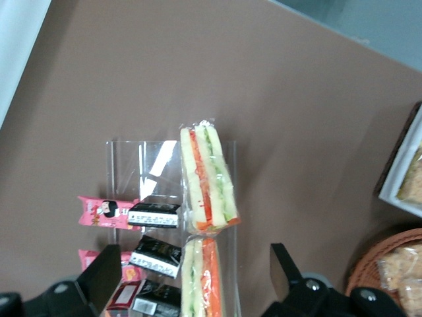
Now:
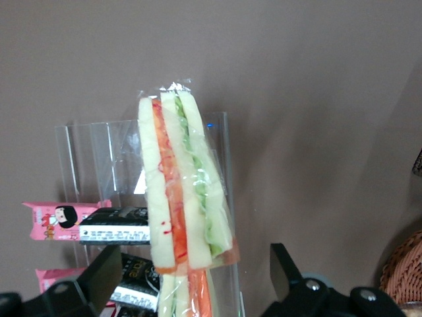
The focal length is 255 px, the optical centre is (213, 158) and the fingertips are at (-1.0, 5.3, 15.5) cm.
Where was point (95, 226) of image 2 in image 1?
[139, 212]
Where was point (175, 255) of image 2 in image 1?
[205, 218]
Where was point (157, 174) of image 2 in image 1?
[195, 175]
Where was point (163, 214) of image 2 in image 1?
[199, 196]
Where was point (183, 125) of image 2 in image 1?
[209, 147]
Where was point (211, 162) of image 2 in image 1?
[226, 170]
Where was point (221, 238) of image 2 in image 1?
[231, 211]
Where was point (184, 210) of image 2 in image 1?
[210, 195]
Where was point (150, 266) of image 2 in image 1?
[172, 248]
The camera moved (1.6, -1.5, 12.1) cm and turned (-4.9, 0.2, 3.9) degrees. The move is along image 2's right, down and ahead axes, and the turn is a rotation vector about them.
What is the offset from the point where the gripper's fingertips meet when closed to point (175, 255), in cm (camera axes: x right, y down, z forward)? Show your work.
In image 1: (205, 218)
Lens distortion: small
With the camera's turn undone = (205, 218) rotated by (4.9, -0.2, -3.9) degrees = (208, 196)
Disparity in y = 196 − 255 = -59 px
Pixels from centre = 196 − 158 = 38 px
Depth = (focal length × move down − pixels from centre × move ahead) / disparity = (255 × (-1.5) − 38 × 12.1) / (-59) = (-382.5 − 459.8) / (-59) = -842.3 / (-59) = 14.3 cm
Right of the camera = (x − centre x) × depth / focal length = (175 − 213) × 14.3 / 255 = -2.1 cm
Down from the camera = (y − centre y) × depth / focal length = (255 − 158) × 14.3 / 255 = 5.4 cm
Offset = (right, down, depth) − fingertips = (-2.1, 5.4, 14.3) − (-1.0, 5.3, 15.5) = (-1.1, 0.1, -1.2) cm
Between the fingers? yes
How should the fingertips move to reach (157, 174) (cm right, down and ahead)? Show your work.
In image 1: (195, 175)
Lens distortion: small
With the camera's turn undone = (195, 175) rotated by (4.9, -0.2, -3.9) degrees = (195, 154)
Disparity in x = 195 − 157 = 38 px
Pixels from centre = 195 − 213 = -18 px
Depth = (focal length × move right − pixels from centre × move ahead) / disparity = (255 × 1.6 − (-18) × 12.1) / 38 = (408 − (-217.8)) / 38 = 625.8 / 38 = 16.5 cm
Right of the camera = (x − centre x) × depth / focal length = (157 − 213) × 16.5 / 255 = -3.6 cm
Down from the camera = (y − centre y) × depth / focal length = (174 − 158) × 16.5 / 255 = 1.0 cm
Offset = (right, down, depth) − fingertips = (-3.6, 1.0, 16.5) − (-1.0, 5.3, 15.5) = (-2.6, -4.3, 1.0) cm
Between the fingers? no
